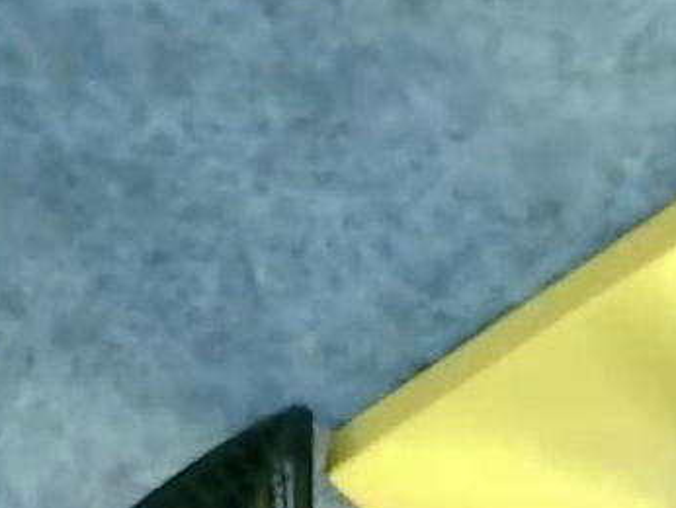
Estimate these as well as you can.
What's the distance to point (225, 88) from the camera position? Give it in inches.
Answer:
Around 3.8 inches.
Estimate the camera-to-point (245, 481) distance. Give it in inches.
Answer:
Around 4.1 inches.
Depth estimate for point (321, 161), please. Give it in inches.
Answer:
Around 3.9 inches.
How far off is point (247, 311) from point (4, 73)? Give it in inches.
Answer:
Around 1.5 inches.
